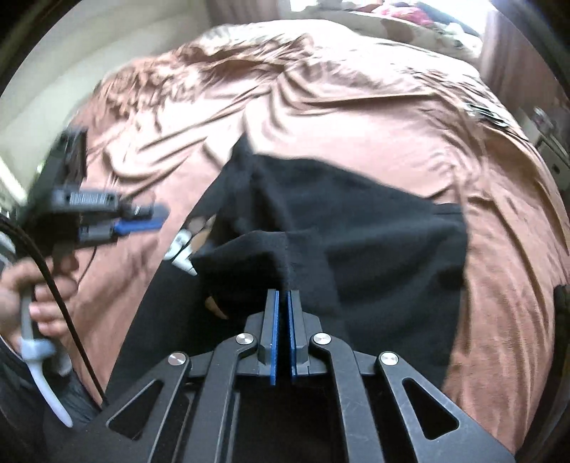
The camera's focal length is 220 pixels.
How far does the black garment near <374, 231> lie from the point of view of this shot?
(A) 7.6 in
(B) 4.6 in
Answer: A
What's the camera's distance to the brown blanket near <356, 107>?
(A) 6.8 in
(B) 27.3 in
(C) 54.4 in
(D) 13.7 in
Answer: D
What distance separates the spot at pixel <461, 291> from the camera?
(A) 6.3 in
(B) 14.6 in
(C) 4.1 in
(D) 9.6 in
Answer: A
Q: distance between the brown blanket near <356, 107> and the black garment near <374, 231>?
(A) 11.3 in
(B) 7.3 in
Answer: A
